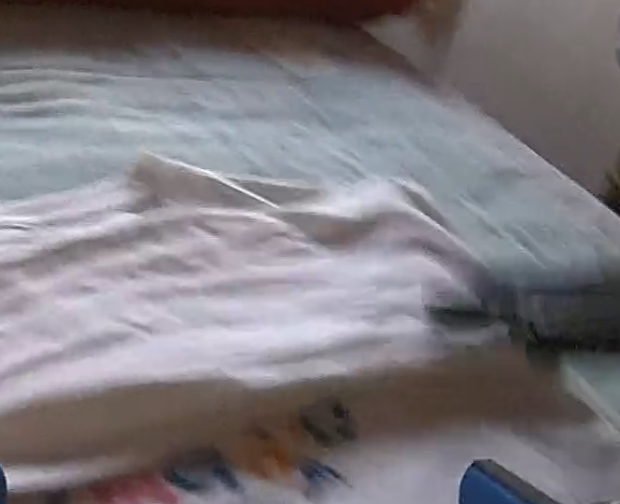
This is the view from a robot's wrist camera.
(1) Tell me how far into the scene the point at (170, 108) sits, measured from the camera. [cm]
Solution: 46.9
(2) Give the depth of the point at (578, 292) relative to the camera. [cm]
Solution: 25.8
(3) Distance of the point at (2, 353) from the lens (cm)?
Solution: 23.4
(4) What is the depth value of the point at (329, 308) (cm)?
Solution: 31.8
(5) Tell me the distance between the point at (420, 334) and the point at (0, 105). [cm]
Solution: 29.1
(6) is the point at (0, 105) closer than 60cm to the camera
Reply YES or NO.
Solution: YES
